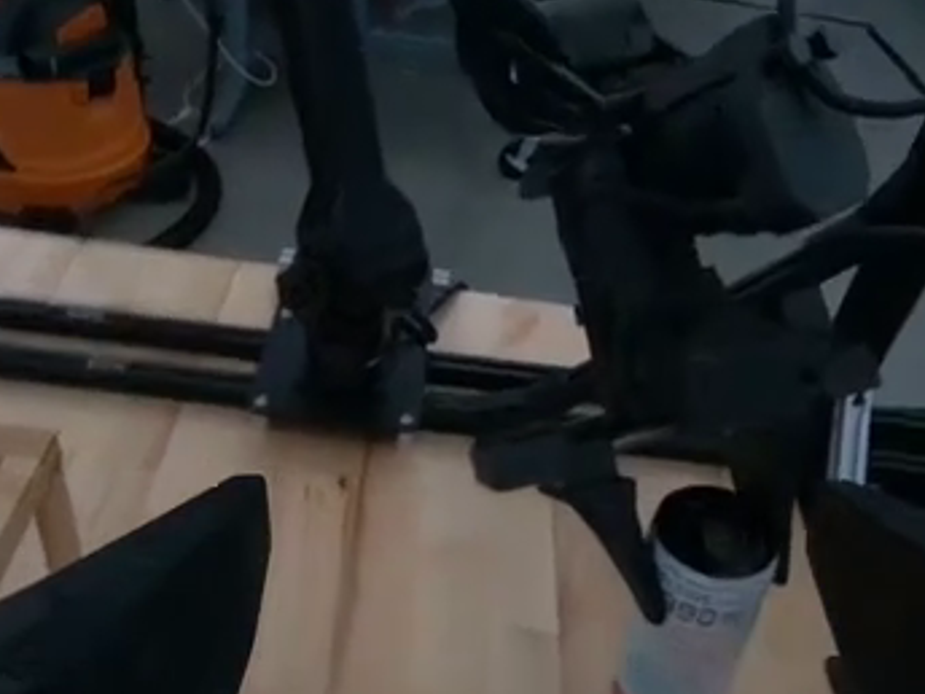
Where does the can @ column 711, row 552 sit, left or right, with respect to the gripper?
right
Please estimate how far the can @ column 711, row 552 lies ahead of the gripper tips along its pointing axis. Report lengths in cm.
23.9 centimetres
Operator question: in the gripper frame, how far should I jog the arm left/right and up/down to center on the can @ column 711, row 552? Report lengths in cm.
right by 9.0 centimetres / down by 14.8 centimetres
